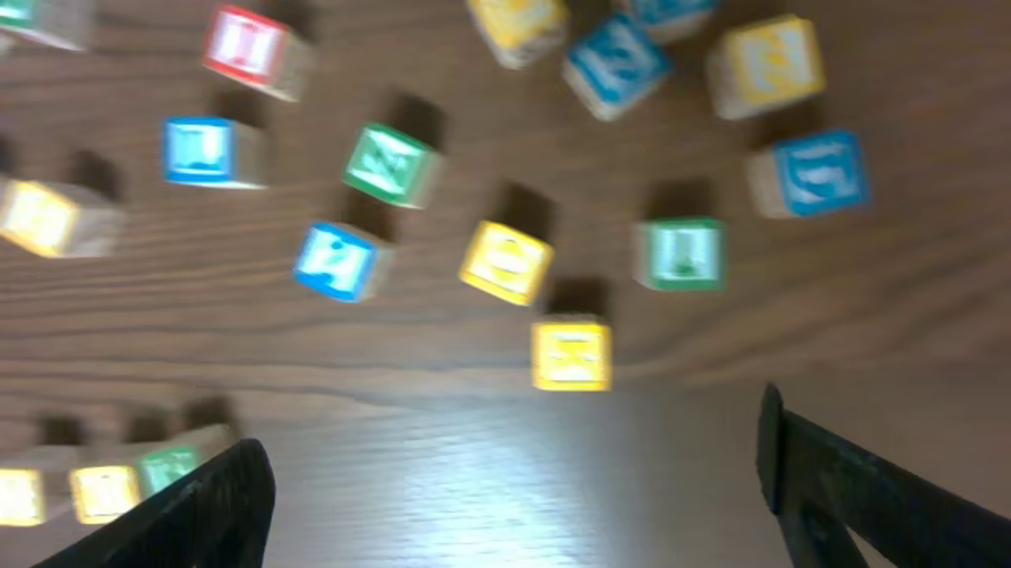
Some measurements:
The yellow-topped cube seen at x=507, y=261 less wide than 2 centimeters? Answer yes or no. no
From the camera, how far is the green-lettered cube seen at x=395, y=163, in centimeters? about 23.2 centimeters
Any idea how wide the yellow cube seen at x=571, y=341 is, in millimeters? about 35 millimeters
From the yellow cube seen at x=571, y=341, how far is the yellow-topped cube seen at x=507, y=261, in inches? about 1.8 inches
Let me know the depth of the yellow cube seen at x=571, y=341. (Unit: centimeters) about 23.2 centimeters
